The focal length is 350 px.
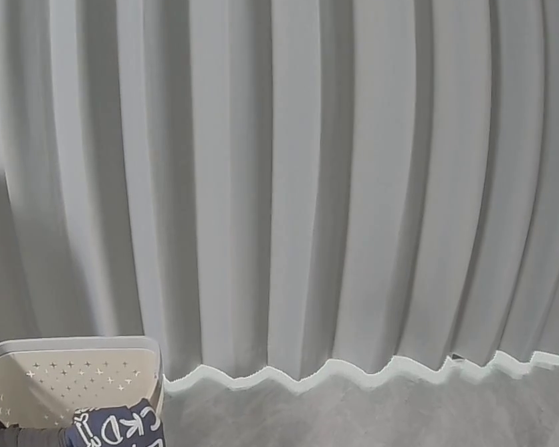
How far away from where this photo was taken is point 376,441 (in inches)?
30.78

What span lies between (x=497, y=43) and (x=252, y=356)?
45.65 inches

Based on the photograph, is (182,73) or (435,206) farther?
(435,206)

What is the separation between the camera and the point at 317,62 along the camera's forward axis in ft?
2.748

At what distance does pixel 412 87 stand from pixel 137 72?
0.673 m

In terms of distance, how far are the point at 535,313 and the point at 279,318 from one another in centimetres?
91.0

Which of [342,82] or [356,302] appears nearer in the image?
[342,82]

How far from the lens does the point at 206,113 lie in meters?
0.888

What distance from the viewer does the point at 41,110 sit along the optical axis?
841 mm

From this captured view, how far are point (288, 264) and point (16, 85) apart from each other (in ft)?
2.963

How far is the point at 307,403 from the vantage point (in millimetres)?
936

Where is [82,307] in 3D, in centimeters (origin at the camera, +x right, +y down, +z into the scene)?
(-61.5, 24.1, 96.0)

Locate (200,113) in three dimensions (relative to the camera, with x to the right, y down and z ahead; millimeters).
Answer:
(-196, -292, 897)

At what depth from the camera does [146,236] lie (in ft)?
2.967

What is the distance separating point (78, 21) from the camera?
0.744m

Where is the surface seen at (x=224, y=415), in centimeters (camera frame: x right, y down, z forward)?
(-14.8, 53.2, 86.4)

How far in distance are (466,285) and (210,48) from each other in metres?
0.990

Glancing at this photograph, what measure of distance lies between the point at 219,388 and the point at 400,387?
0.589 meters

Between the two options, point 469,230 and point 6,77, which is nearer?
point 6,77

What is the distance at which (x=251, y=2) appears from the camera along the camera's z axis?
822 mm

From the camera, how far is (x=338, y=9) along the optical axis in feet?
2.809
